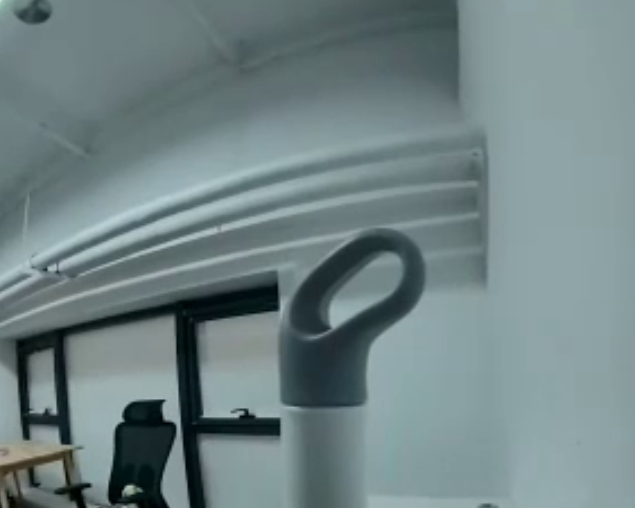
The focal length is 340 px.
What depth does the camera see the broom at (326, 473) at, in centimetres? Just the number.
7
If I'm looking through this camera, how far away is the surface at (482, 181), in centimetres? Just the number.
144
Let me know the depth of the surface at (471, 152). Measure in centimetres. Just the number.
134
Please report the distance between the lens and the surface at (114, 312). Measure in centimetres. Just the number.
257
I need to know: is the surface at (267, 321) nearer the camera than the surface at (55, 344) is? Yes or no?
yes
Give me the depth of the surface at (168, 360). Measure in centimetres. Just the number.
235
From where this photo was taken, how far away is the surface at (222, 303), in centimetres? Just the number.
227
